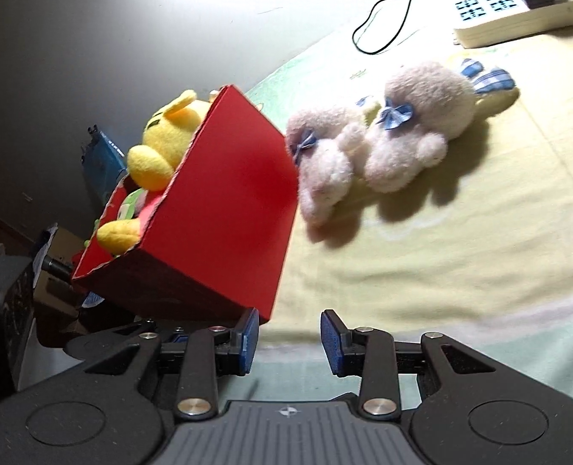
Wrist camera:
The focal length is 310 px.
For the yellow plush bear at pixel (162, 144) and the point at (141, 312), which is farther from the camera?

the point at (141, 312)

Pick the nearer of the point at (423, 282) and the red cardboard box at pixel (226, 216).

the point at (423, 282)

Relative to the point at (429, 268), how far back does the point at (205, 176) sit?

around 2.0 inches

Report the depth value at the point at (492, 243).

around 6.7 inches

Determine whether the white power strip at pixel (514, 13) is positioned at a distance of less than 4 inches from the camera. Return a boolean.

false

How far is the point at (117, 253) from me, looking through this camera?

around 8.7 inches

